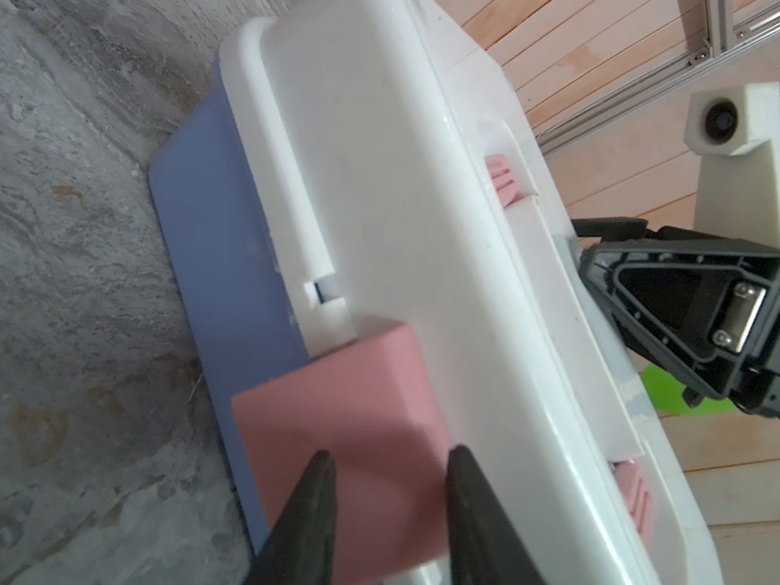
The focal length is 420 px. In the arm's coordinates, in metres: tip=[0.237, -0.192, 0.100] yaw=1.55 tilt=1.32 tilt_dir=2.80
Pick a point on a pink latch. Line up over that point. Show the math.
Pink latch: pixel (354, 416)
Spot straight below the gripper: (366, 480)
Error right in the picture ≈ -0.005 m
Error up in the picture ≈ 0.012 m
Picture right, in the arm's axes = (cos(yaw), sin(yaw)) = (cos(1.55), sin(1.55)) = (0.021, 1.000)
Picture up, in the arm's axes = (-sin(yaw), cos(yaw)) = (-1.000, 0.021)
Move = error right × picture right + error up × picture up = -0.005 × (0.021, 1.000) + 0.012 × (-1.000, 0.021) = (-0.012, -0.005) m
Target = tip + move = (0.237, -0.192) + (-0.012, -0.005) = (0.225, -0.197) m
Length of the move = √((-0.012)² + (-0.005)²) = 0.013 m
Lined up before the move (within 0.02 m)? 0.013 < 0.02, so yes
